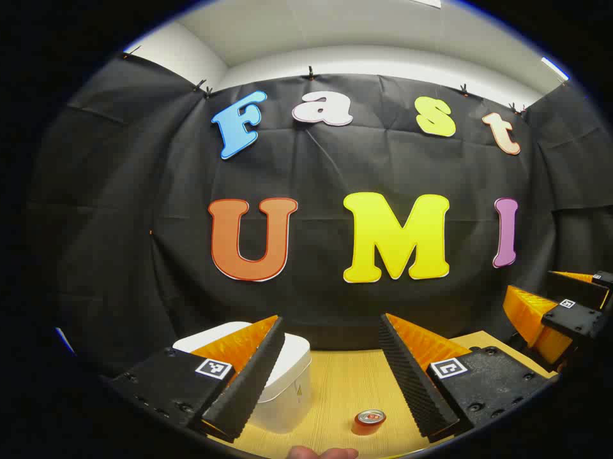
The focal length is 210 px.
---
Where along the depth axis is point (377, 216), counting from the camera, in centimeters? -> It's roughly 54.9 cm from the lens.
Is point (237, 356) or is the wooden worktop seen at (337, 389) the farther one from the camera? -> The wooden worktop seen at (337, 389) lies farther out.
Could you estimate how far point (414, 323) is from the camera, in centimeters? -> 52.0 cm or so.
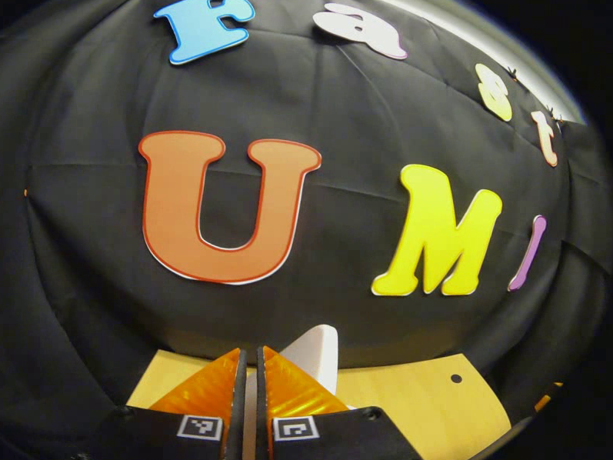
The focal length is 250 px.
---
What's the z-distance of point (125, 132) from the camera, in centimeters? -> Somewhere near 31.2 cm.
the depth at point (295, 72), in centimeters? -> Approximately 36.1 cm.
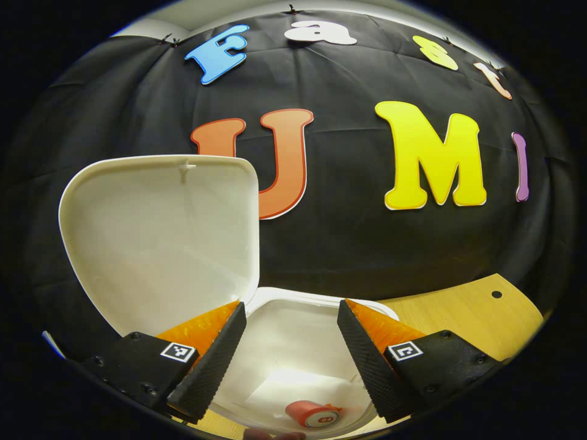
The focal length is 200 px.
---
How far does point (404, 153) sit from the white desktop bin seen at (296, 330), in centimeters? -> I'd say 43.4 cm.
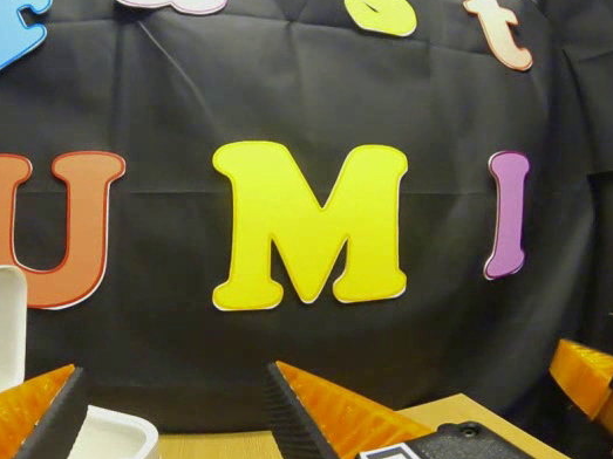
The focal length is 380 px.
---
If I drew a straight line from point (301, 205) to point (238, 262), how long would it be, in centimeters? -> Roughly 14.0 cm.
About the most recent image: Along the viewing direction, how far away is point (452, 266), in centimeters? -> Close to 66.3 cm.
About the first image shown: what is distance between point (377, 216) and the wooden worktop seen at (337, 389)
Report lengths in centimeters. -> They're about 58.3 cm apart.
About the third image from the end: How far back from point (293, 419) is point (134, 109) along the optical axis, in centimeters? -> 25.1 cm farther.
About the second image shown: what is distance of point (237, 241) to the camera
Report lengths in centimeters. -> It's 39.4 cm away.
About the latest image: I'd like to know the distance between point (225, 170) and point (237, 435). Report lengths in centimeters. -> The distance is about 56.4 cm.
